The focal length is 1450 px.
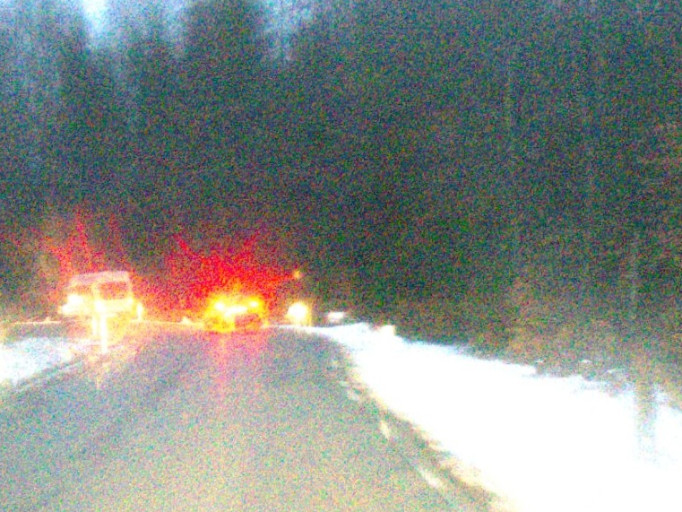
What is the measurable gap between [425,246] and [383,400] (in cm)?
3831

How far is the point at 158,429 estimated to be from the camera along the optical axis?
16403 mm

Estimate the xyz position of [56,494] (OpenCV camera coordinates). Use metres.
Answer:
(-2.23, 1.78, 11.21)

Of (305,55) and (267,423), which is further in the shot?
(305,55)

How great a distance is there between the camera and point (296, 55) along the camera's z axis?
214 ft

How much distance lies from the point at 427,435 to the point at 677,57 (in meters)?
13.3

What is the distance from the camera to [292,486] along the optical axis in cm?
1139

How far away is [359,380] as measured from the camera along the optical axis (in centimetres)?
2676

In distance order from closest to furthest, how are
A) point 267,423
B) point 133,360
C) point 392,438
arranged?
point 392,438
point 267,423
point 133,360

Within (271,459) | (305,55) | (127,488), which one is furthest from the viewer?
(305,55)

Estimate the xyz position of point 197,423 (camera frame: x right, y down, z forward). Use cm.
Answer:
(-172, 191, 1722)

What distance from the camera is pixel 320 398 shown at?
22021mm

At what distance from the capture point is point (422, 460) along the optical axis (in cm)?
1386

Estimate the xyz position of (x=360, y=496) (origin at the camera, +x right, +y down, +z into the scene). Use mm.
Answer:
(147, 1731, 10915)

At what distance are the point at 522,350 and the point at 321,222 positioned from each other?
3492 cm

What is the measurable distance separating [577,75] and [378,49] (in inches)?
1379

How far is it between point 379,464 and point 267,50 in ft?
173

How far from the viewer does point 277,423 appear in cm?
1714

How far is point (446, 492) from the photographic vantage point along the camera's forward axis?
1168 centimetres

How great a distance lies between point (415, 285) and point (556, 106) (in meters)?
31.5

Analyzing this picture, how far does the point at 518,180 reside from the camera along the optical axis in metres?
33.8

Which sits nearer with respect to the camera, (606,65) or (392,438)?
(392,438)

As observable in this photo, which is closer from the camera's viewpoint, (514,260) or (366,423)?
(366,423)
